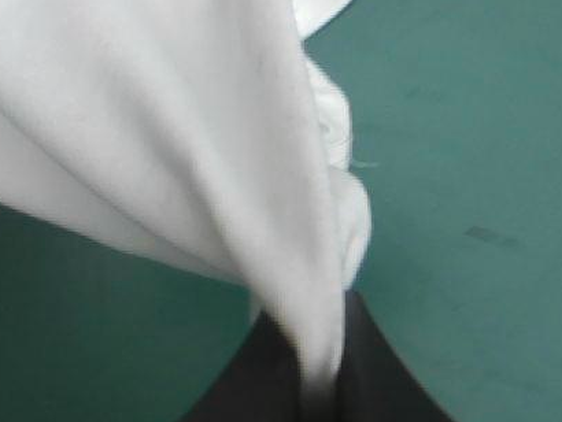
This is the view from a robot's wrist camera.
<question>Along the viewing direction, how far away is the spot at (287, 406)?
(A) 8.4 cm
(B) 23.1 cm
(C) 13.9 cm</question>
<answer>A</answer>
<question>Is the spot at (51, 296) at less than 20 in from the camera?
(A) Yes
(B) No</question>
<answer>A</answer>
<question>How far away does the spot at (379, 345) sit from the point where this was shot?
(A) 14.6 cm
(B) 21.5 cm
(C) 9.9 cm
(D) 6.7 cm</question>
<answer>C</answer>
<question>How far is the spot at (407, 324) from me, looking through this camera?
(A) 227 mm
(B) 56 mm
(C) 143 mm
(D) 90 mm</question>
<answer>A</answer>
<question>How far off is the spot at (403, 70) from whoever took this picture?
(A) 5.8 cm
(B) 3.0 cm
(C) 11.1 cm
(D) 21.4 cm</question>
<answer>D</answer>
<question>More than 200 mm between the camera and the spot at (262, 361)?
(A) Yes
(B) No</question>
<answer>B</answer>
